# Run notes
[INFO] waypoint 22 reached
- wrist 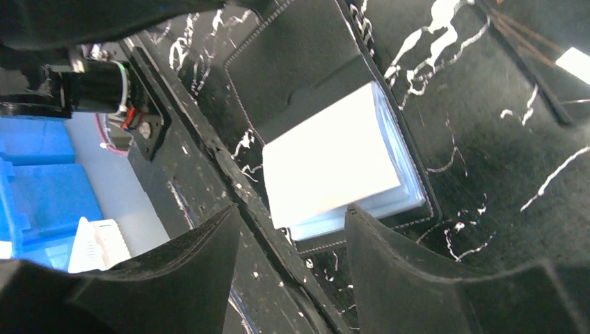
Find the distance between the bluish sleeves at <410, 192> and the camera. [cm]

About 15.9cm.

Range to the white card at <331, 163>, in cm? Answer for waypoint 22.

About 17.3cm.

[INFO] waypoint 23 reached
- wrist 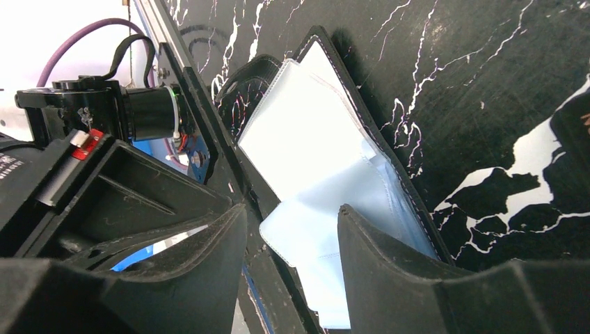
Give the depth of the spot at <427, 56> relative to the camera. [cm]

About 11.4cm.

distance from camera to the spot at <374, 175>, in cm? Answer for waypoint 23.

About 13.4cm.

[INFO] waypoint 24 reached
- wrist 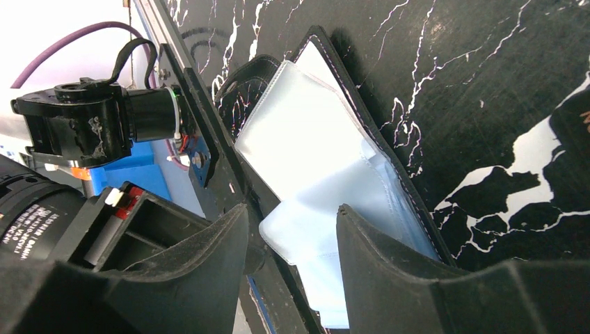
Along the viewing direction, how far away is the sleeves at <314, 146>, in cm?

About 16.4cm.

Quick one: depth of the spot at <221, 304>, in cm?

About 9.2cm.

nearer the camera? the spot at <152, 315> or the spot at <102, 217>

The spot at <152, 315>.

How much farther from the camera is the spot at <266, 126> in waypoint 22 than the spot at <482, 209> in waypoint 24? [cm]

11.1cm.

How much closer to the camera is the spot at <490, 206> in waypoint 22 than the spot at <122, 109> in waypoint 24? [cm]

17.3cm.

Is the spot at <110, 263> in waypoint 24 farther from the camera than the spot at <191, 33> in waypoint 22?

No.

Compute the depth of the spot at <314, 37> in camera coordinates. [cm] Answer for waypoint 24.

About 14.6cm.

